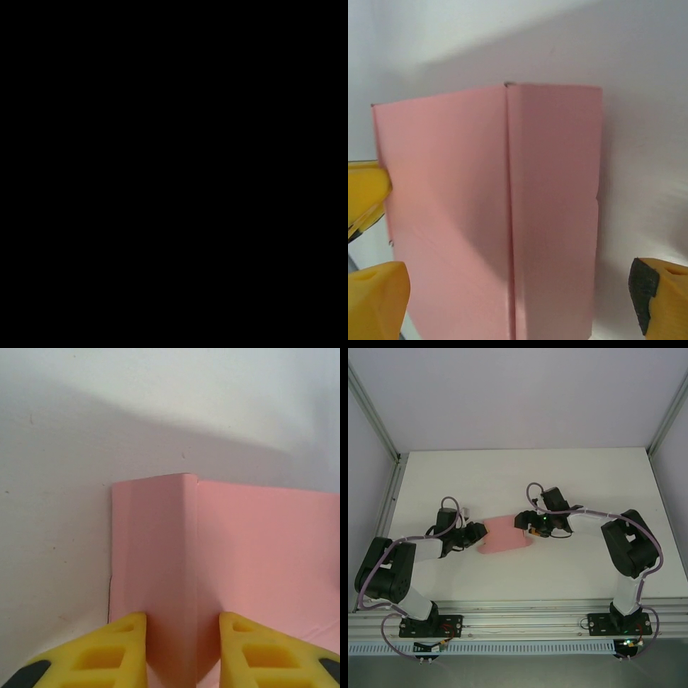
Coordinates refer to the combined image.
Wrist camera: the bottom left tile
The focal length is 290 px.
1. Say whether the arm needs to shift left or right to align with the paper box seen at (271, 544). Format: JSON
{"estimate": "right"}
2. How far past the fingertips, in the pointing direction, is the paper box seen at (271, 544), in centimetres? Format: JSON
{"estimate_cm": 3.1}
